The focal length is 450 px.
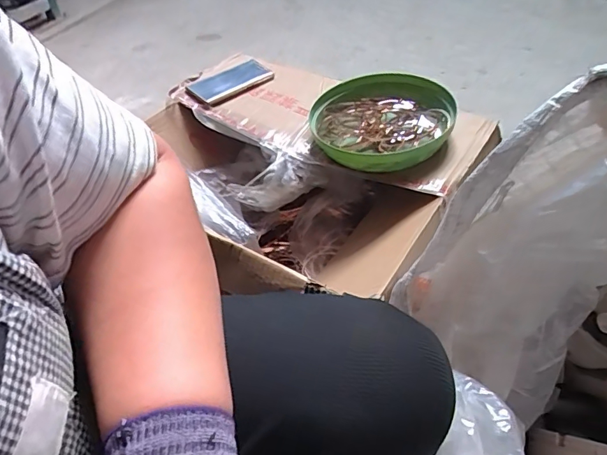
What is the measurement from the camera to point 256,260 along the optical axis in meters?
0.555

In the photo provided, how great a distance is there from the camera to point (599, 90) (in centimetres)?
37.8

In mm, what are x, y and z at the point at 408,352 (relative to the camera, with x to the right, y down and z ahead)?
(77, 92, 329)

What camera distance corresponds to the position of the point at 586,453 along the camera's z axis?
0.462 m

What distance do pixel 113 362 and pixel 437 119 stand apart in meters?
0.610

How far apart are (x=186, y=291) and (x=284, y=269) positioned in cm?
27.4

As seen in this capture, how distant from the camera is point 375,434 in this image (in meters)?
0.302

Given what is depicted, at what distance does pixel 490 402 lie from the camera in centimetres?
40.1

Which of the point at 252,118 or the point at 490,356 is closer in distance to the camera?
the point at 490,356

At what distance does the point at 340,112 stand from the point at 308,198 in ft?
0.561

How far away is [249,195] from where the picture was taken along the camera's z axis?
76.7 centimetres

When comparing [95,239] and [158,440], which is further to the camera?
[95,239]

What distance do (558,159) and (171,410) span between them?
0.473 m

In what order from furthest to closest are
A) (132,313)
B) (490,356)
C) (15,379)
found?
(490,356) → (132,313) → (15,379)

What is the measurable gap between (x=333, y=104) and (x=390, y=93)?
0.105m

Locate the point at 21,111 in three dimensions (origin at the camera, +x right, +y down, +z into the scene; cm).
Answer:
(-12.8, -5.3, 20.9)

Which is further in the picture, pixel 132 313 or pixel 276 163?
pixel 276 163

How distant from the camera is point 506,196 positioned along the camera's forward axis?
20.56 inches

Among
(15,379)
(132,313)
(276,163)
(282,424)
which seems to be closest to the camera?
(15,379)

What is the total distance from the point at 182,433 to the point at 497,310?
31.6 centimetres

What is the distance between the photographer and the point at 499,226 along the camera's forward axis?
411 millimetres

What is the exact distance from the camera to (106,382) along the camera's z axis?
244mm

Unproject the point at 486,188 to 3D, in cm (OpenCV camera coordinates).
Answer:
(17.1, -3.7, 41.6)
